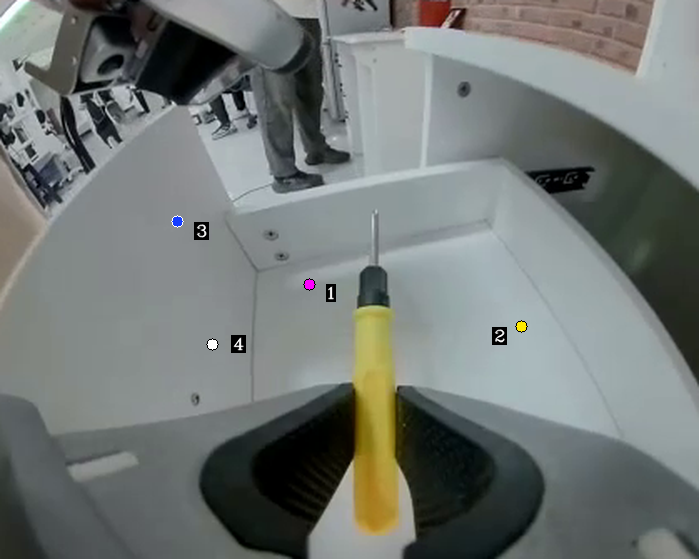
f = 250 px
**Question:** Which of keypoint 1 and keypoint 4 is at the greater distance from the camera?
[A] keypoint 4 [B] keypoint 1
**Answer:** [B]

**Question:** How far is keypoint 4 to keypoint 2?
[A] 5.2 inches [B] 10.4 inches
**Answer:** [B]

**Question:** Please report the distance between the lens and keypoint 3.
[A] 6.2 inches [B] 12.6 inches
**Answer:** [A]

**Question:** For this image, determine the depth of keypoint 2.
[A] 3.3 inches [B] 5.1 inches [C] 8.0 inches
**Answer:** [C]

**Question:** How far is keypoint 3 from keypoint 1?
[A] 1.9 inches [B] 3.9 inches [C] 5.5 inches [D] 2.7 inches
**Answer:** [C]

